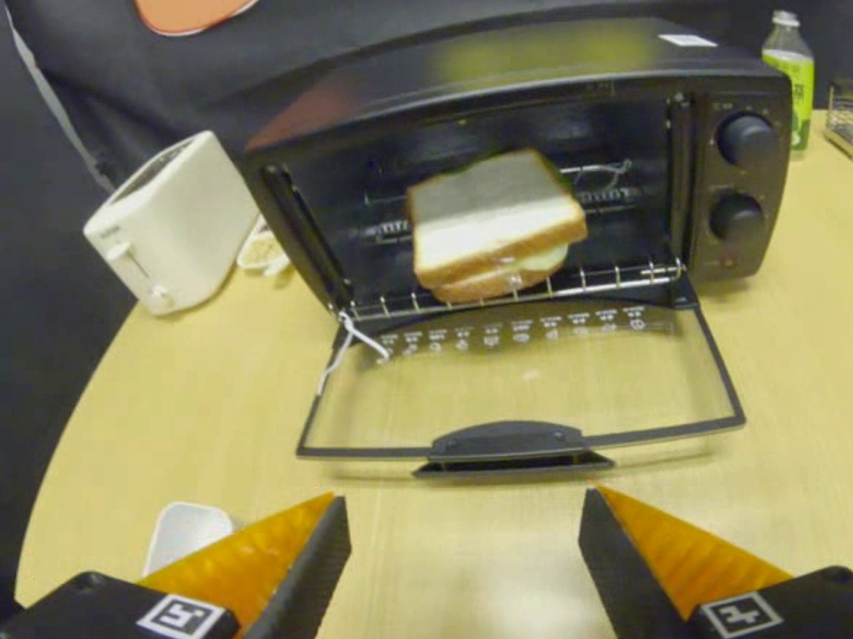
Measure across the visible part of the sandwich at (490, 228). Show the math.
True span: about 10.9 cm
Edge pixels: (412, 255), (578, 200)
Span in pixels = sqrt((578 - 412)^2 + (255 - 200)^2) = 175 px
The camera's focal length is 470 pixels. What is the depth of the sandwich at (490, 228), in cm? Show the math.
Distance from the camera = focal length * true span / span in pixels = 470 * 10.9 / 175 = 29.3 cm
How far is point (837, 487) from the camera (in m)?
0.192
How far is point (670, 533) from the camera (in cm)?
10.9
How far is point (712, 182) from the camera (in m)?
0.246
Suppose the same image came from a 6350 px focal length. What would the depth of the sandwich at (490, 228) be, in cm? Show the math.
Distance from the camera = focal length * true span / span in pixels = 6350 * 10.9 / 175 = 395.5 cm
